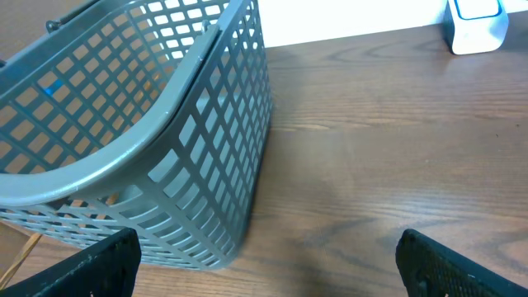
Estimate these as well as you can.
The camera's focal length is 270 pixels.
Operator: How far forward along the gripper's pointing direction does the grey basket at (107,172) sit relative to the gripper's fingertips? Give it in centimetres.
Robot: 4.7 cm
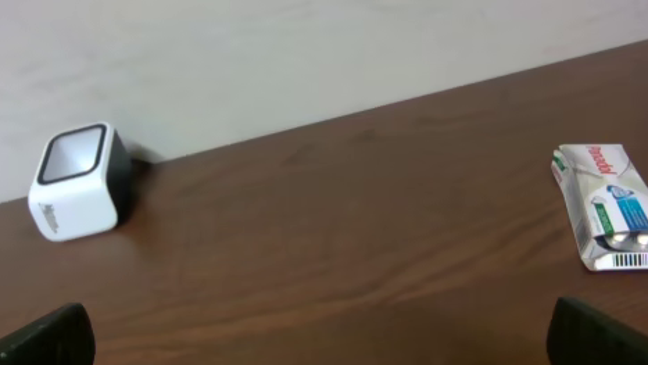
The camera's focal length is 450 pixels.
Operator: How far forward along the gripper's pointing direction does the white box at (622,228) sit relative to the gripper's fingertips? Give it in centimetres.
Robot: 17.2 cm
